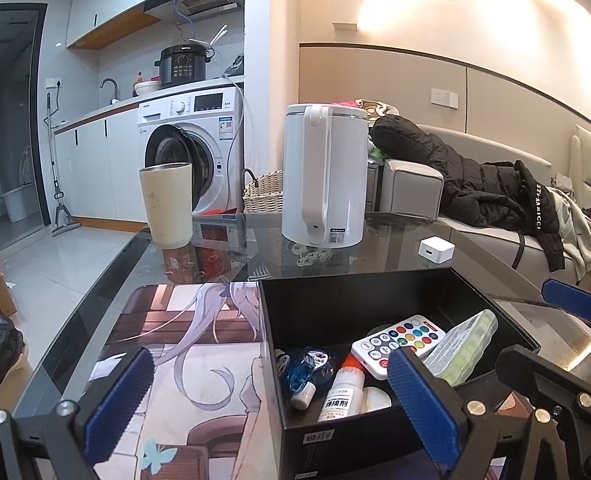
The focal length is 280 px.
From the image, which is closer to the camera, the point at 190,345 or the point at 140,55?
the point at 190,345

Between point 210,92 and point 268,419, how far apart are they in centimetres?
131.3

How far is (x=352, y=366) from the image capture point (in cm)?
18.2

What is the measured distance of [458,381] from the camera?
12.6cm

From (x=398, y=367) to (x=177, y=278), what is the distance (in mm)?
298

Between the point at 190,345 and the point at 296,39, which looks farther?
the point at 296,39

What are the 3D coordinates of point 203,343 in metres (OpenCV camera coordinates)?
(-0.080, 0.091, 0.224)

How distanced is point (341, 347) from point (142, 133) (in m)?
1.487

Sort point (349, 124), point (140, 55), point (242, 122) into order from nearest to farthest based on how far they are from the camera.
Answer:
point (349, 124) → point (242, 122) → point (140, 55)

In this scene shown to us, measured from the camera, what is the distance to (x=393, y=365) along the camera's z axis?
9.9 centimetres

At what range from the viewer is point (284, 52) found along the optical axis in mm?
1212

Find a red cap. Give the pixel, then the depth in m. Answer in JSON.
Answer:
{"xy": [352, 362], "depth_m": 0.186}

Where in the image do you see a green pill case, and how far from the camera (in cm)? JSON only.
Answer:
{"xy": [462, 347], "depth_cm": 14.5}

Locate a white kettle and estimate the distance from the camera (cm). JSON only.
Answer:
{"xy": [323, 176], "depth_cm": 35.0}

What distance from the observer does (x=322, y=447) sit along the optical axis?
3.85 inches

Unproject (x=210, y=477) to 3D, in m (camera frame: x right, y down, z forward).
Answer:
(-0.047, 0.138, 0.113)

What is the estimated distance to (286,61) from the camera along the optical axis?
125.0 centimetres

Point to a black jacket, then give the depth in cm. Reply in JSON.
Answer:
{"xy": [478, 187], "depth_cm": 101.4}

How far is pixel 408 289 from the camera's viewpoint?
0.220 m

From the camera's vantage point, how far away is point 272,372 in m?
0.120

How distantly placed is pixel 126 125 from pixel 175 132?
0.592 meters

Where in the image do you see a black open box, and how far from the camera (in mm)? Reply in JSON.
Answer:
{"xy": [332, 442], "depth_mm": 97}

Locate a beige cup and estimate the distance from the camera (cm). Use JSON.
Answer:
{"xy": [166, 203], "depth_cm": 38.0}
